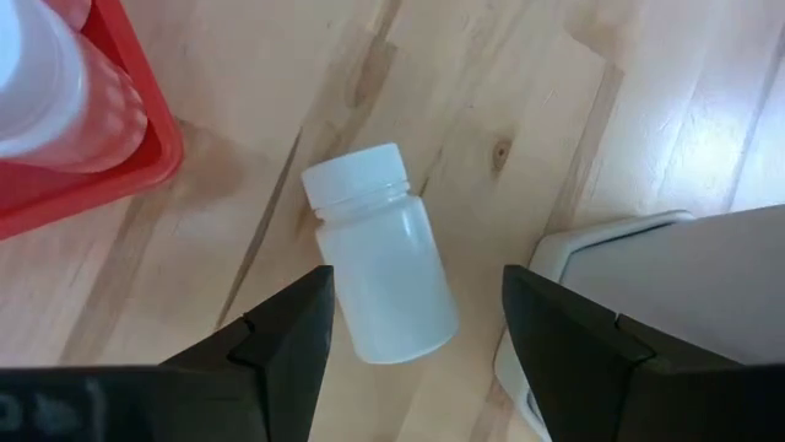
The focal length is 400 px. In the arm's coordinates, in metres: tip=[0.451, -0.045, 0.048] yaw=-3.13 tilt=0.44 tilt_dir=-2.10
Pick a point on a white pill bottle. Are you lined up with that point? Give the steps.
White pill bottle: pixel (382, 289)
Where the gripper would land: (407, 276)
Gap right in the picture ≈ -0.008 m
Gap up in the picture ≈ -0.004 m
Picture right, in the arm's axes = (cos(yaw), sin(yaw)) = (cos(-3.13), sin(-3.13)) = (-1.000, -0.012)
Picture up, in the arm's axes = (-sin(yaw), cos(yaw)) = (0.012, -1.000)
Move = gap right · picture right + gap up · picture up = -0.008 · (-1.000, -0.012) + (-0.004) · (0.012, -1.000) = (0.008, 0.004) m
New position = tip + move = (0.451, -0.045) + (0.008, 0.004) = (0.459, -0.041) m
Distance to move = √(0.008² + 0.004²) = 0.009 m
Lined up (within 0.02 m)? 0.009 < 0.02, so yes
